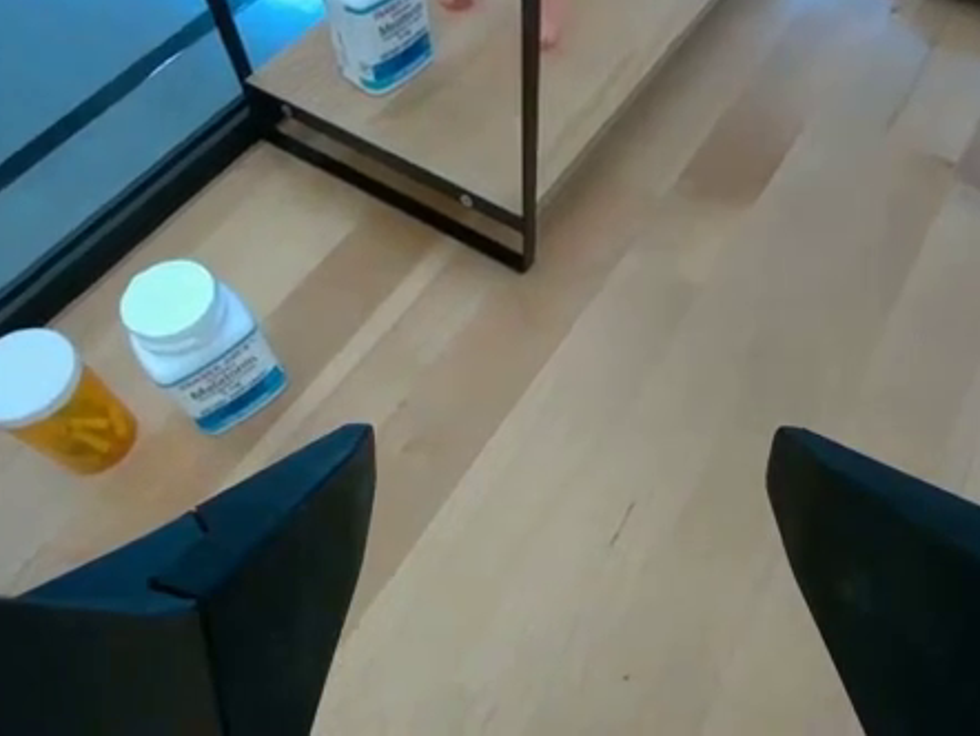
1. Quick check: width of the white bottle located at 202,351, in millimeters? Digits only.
49
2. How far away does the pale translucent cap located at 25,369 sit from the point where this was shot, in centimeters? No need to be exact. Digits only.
30
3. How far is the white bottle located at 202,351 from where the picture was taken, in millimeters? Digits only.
305
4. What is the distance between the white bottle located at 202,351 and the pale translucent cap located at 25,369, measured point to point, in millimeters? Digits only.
72
